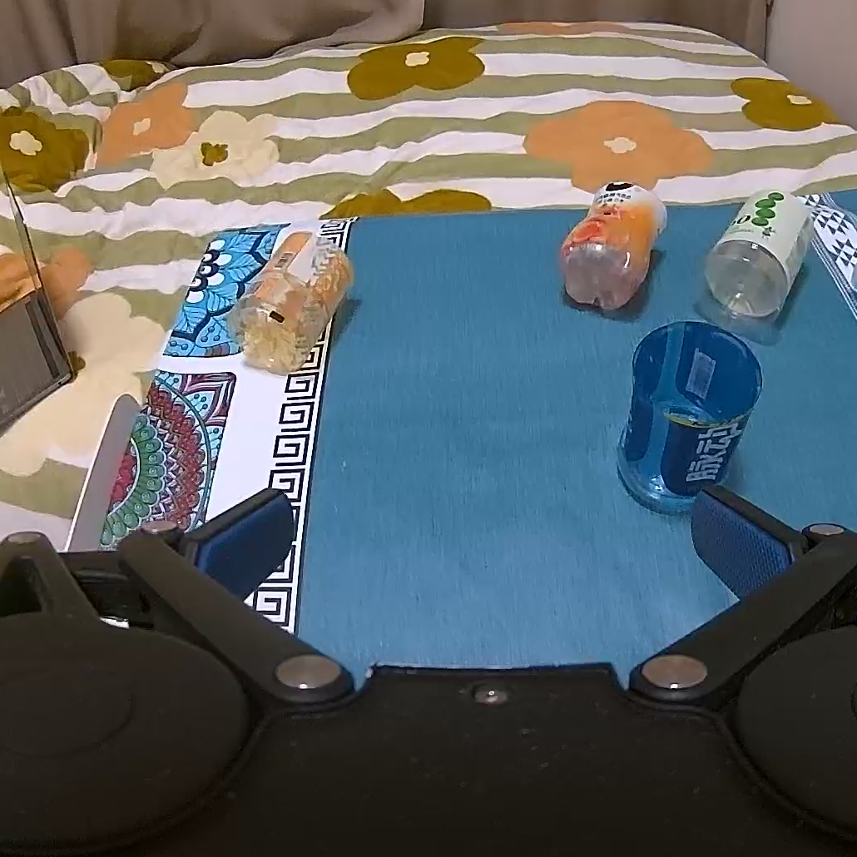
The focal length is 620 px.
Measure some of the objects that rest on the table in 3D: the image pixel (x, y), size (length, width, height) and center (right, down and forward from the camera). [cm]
- clear plastic bottle: [292, 301], [8.1, 4.9, 5.9], [-8.5, -7.5, 40.2] cm

